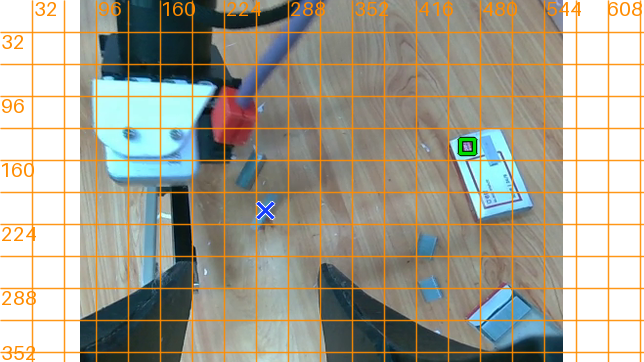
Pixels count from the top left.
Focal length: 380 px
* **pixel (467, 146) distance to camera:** 298 mm
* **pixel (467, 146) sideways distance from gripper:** right by 162 mm
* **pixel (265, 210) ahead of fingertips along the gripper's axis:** 148 mm
